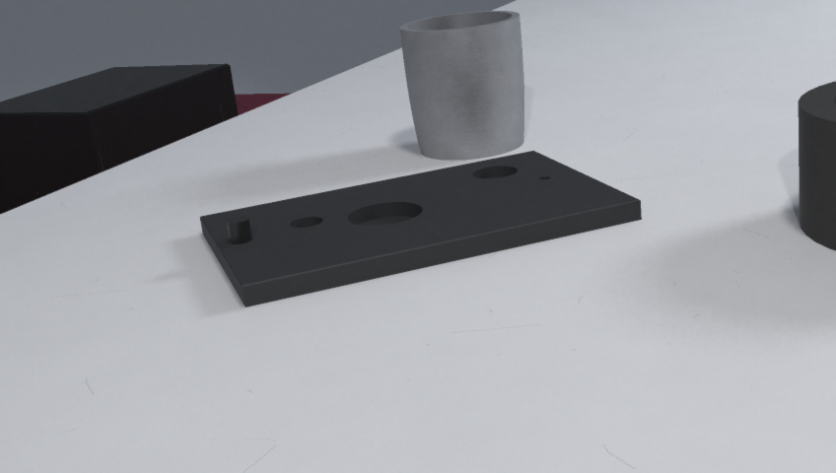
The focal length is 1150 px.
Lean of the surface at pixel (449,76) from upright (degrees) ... 1
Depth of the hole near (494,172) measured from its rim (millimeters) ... 5
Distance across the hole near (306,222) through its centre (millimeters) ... 15
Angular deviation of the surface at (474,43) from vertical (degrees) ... 0
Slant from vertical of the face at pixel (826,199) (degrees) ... 0
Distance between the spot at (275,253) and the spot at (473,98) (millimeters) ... 173
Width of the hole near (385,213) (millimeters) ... 33
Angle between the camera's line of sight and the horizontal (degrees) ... 18
